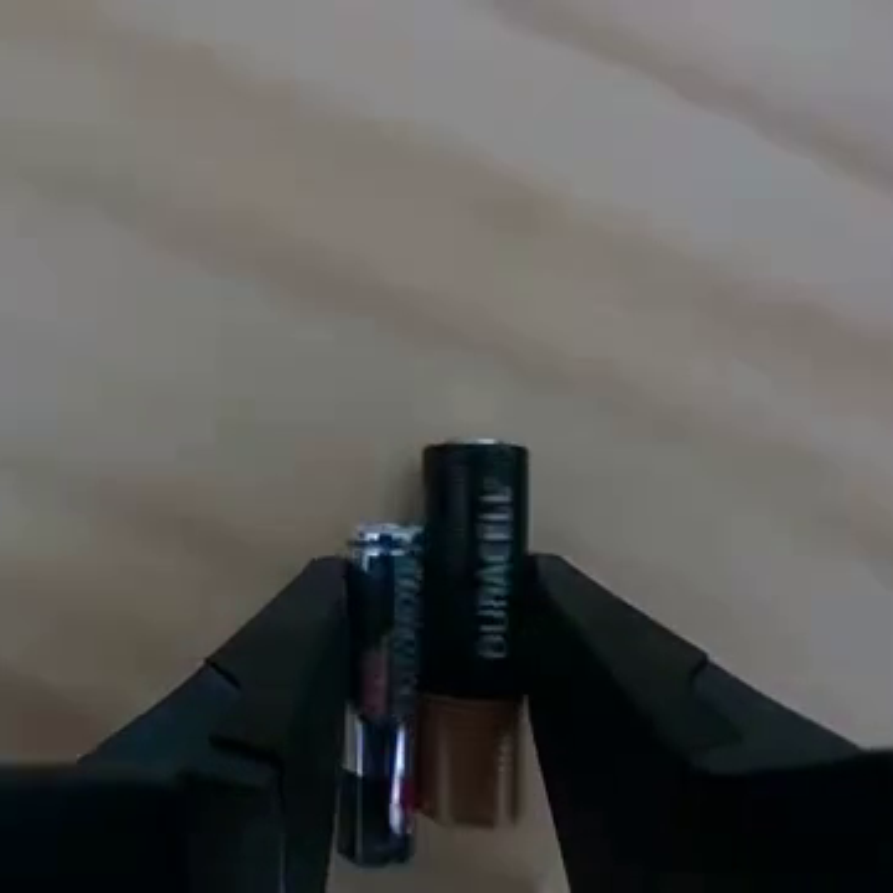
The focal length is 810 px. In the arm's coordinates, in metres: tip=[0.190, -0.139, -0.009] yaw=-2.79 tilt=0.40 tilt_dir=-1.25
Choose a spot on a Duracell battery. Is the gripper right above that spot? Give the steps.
Duracell battery: at (475, 470)
Spot straight below the gripper: (420, 587)
Offset right in the picture ~ 0.006 m
Offset up in the picture ~ 0.016 m
Picture right, in the arm's axes = (cos(yaw), sin(yaw)) = (cos(-2.79), sin(-2.79)) = (-0.939, -0.344)
Picture up, in the arm's axes = (-sin(yaw), cos(yaw)) = (0.344, -0.939)
Move = offset right * picture right + offset up * picture up = 0.006 * (-0.939, -0.344) + 0.016 * (0.344, -0.939) = (0.000, -0.017) m
New position = tip + move = (0.190, -0.139) + (0.000, -0.017) = (0.190, -0.156) m
Length of the move = sqrt(0.000**2 + (-0.017)**2) = 0.017 m
Lined up (within 0.02 m)? 0.017 < 0.02, so yes
